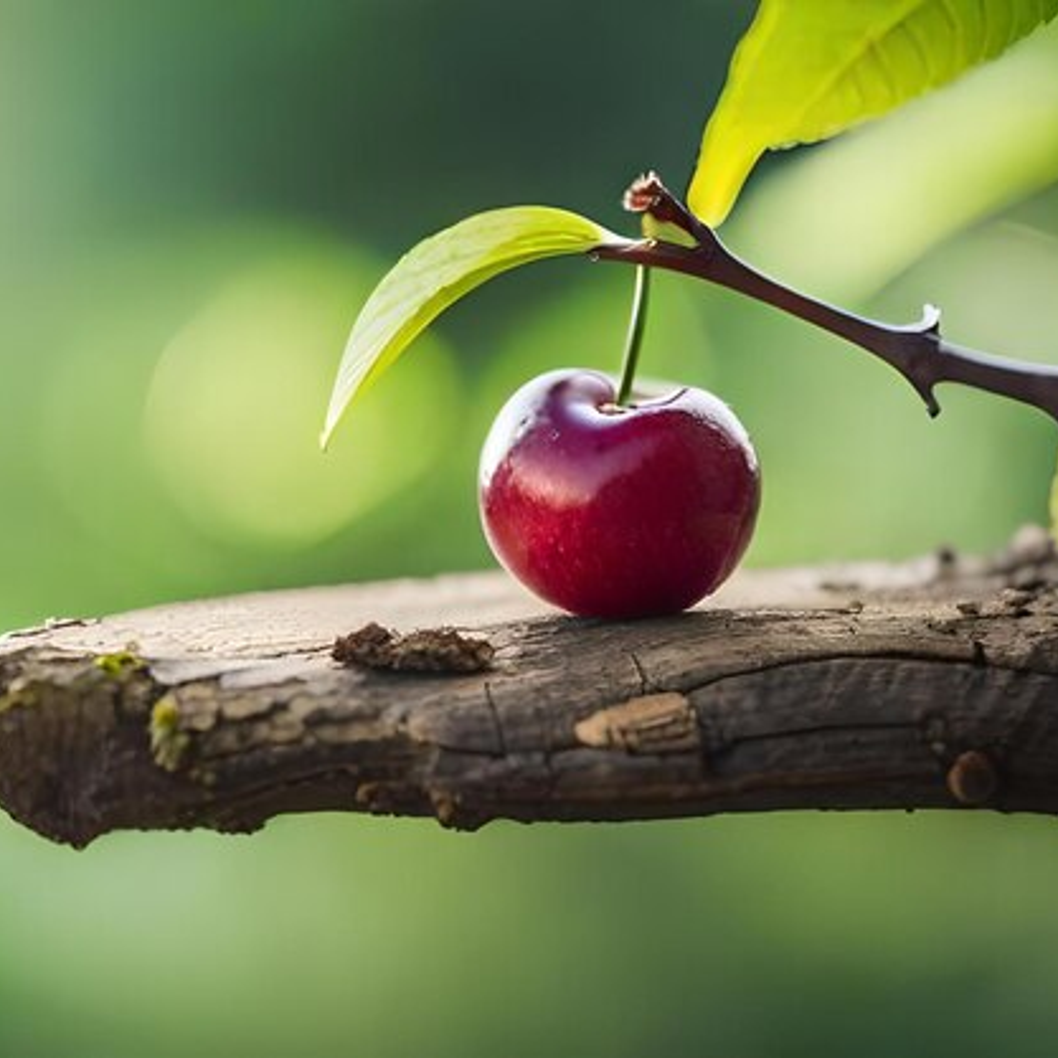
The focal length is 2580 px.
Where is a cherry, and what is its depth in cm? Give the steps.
Pixel: (617, 493)
Opposite edges: (480, 473), (754, 516)
Span in pixels = √((754 − 480)² + (516 − 473)²) = 277 px
Physical span ≈ 2.6 cm
Depth = focal length × physical span ÷ span in pixels = 2580 × 2.6 ÷ 277 = 24.2 cm
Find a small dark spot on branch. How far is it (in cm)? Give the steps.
Pixel: (412, 650)
Opposite edges: (331, 648), (493, 655)
Span in pixels = √((493 − 331)² + (655 − 648)²) = 162 px
Physical span ≈ 1.4 cm
Depth = focal length × physical span ÷ span in pixels = 2580 × 1.4 ÷ 162 = 22.3 cm
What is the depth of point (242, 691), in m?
0.21
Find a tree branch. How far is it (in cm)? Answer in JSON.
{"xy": [848, 326], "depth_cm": 23.9}
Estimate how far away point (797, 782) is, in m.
0.20
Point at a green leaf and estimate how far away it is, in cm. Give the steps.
Pixel: (447, 285)
Opposite edges: (320, 435), (564, 211)
Span in pixels = √((564 − 320)² + (435 − 211)²) = 331 px
Physical span ≈ 2.9 cm
Depth = focal length × physical span ÷ span in pixels = 2580 × 2.9 ÷ 331 = 22.6 cm
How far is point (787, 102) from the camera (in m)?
0.21
